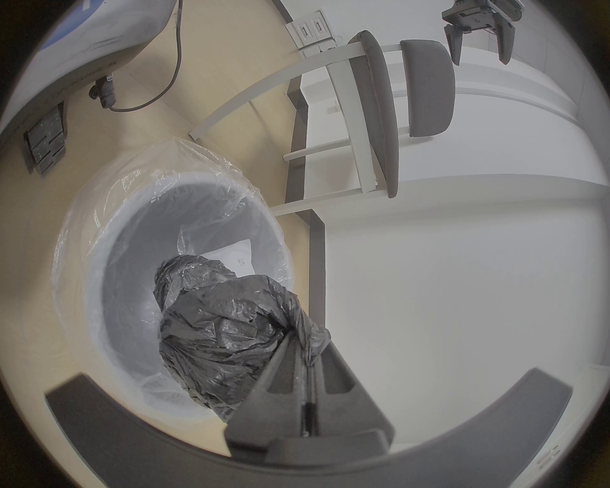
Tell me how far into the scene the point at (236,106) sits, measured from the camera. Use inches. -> 10.2 in
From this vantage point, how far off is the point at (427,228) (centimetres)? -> 70.7 cm
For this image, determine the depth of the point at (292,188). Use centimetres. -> 74.2 cm
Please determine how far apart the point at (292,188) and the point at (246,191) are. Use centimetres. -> 60.2 cm
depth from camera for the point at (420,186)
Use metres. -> 0.565 m
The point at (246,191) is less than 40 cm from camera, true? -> Yes
